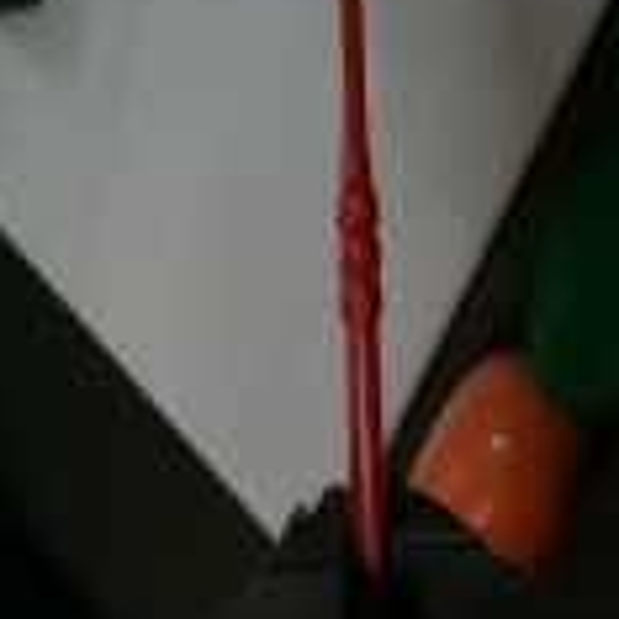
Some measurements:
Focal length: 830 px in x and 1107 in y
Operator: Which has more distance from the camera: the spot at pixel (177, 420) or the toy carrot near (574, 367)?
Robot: the spot at pixel (177, 420)
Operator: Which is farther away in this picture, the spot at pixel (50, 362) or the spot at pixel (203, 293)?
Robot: the spot at pixel (50, 362)
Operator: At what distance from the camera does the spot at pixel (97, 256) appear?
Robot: around 11.5 in
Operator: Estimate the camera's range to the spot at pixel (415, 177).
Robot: around 8.4 in
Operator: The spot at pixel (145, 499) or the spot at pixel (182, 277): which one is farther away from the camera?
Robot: the spot at pixel (145, 499)
